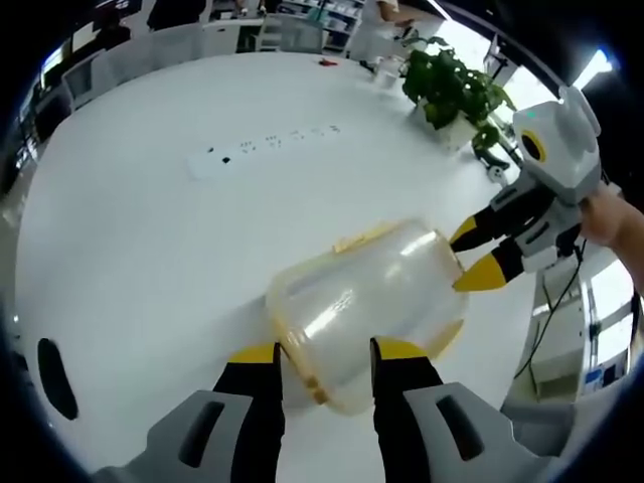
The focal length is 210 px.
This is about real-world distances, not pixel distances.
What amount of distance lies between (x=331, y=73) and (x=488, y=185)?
0.621 meters

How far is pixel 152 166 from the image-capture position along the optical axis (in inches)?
8.01

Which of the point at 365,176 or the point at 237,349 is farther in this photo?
the point at 365,176

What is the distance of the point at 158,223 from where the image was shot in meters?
0.178

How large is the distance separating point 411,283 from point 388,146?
0.319m

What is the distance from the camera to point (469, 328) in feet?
0.797

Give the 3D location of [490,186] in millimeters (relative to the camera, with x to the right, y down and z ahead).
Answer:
(523, -177, 523)

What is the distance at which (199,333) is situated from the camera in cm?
15.0

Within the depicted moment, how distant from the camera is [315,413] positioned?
0.148 meters

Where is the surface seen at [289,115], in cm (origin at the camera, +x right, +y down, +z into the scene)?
(-7.0, -23.0, 33.6)

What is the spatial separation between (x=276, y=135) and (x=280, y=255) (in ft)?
0.660

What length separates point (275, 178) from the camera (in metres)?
0.254

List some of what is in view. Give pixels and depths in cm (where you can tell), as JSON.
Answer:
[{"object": "clear plastic container", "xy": [367, 297]}, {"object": "potted plant", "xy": [453, 91], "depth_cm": 34.7}, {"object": "white table", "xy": [151, 242], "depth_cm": 16.7}]

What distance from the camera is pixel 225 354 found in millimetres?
150

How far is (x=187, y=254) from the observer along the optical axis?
17.8 cm

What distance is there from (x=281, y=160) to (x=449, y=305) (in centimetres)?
26.5

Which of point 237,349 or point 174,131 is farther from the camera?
point 174,131

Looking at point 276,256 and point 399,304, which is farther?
point 276,256
